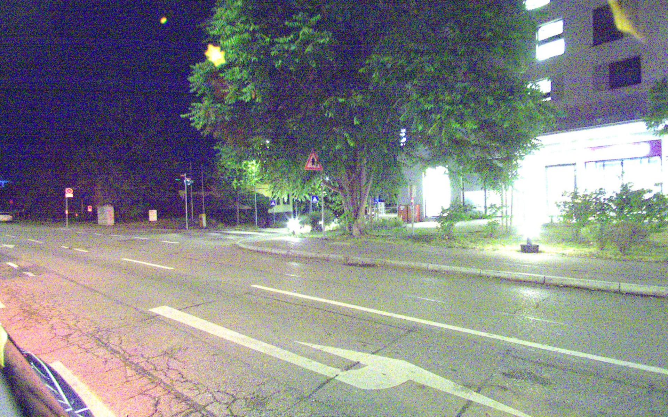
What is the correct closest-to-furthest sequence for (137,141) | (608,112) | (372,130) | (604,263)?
1. (604,263)
2. (372,130)
3. (608,112)
4. (137,141)

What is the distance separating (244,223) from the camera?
38.3 meters

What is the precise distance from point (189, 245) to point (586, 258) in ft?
42.8

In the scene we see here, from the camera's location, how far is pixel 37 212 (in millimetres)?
47212

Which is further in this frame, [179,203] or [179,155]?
[179,203]

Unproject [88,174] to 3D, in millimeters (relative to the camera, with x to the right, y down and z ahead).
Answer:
(-21476, -2836, 31018)

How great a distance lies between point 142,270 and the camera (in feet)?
26.8

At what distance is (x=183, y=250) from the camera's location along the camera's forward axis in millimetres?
12307

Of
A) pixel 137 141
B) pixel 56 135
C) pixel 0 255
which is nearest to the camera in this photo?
pixel 0 255

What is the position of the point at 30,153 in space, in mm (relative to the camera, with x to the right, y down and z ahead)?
(-38523, -6803, 44772)

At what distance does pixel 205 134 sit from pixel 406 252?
281 inches

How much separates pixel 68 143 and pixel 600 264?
152ft

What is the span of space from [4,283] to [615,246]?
14248mm

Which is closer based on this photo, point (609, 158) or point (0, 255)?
point (0, 255)

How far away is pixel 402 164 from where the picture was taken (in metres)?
10.5

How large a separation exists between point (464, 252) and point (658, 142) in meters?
13.6

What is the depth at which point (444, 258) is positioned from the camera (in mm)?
8261

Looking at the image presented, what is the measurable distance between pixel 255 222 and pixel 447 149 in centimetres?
3054

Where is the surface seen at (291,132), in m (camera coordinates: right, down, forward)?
(-1.08, -2.11, 9.98)

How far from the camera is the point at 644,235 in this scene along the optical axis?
7.53 m

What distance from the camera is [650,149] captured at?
15.6 meters

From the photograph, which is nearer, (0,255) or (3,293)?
(3,293)

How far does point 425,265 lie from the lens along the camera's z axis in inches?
302
